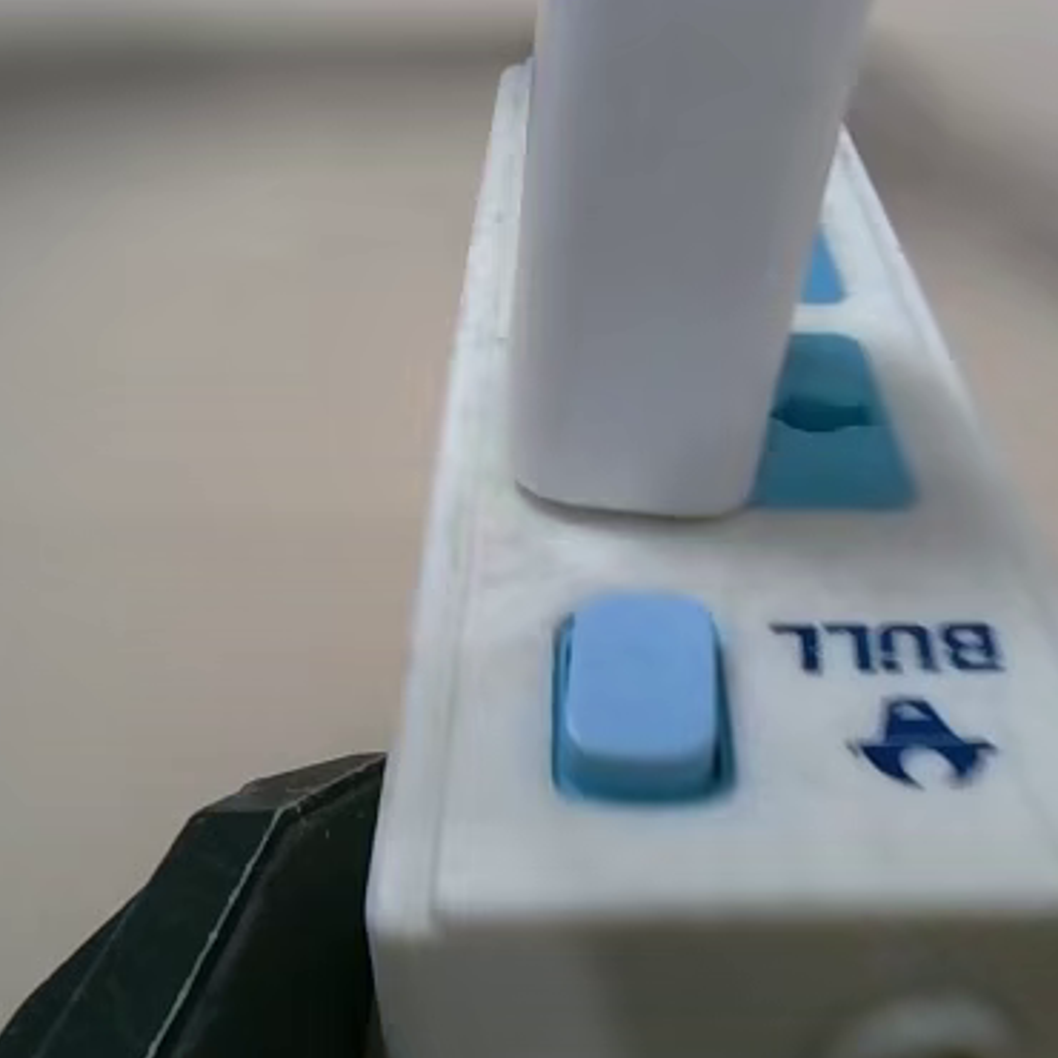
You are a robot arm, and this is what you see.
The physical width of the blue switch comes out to 1.2 centimetres.
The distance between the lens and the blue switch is 7.8 centimetres.
